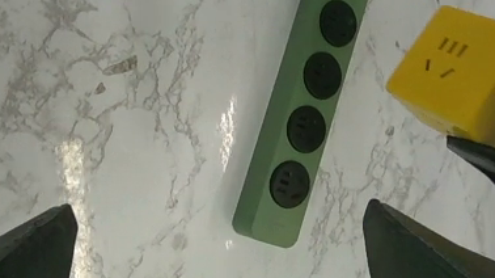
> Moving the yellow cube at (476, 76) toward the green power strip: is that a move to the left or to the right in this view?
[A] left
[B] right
A
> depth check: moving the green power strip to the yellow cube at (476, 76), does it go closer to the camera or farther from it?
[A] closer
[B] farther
A
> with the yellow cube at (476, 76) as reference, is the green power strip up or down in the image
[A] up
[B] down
B
